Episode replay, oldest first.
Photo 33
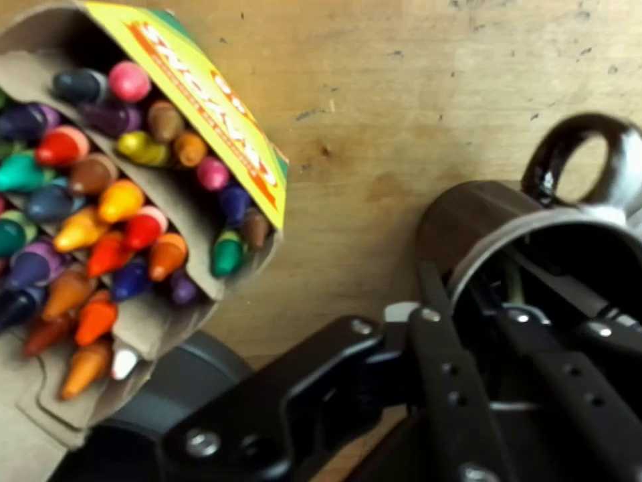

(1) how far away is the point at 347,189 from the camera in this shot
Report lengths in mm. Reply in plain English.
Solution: Depth: 224 mm.
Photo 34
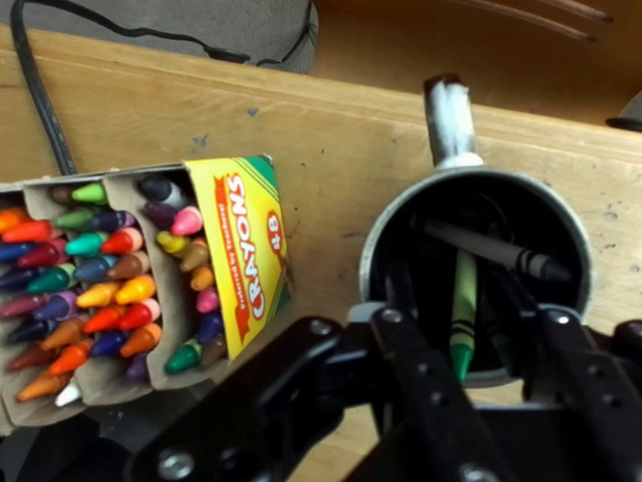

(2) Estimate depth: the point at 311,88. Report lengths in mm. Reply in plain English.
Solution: 244 mm or so.
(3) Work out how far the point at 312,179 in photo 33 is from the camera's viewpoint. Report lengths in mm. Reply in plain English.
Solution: 221 mm.
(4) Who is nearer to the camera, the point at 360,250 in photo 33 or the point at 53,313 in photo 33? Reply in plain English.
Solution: The point at 53,313 in photo 33 is closer.
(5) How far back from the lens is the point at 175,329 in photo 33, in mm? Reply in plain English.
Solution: 132 mm.
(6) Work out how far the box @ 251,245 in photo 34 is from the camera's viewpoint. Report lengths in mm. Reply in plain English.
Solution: Looks like 208 mm.
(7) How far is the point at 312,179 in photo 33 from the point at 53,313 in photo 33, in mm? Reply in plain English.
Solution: Looks like 128 mm.
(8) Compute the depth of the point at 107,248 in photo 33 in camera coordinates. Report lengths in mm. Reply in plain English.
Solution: Approximately 120 mm.
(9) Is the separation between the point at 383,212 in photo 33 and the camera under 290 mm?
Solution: yep
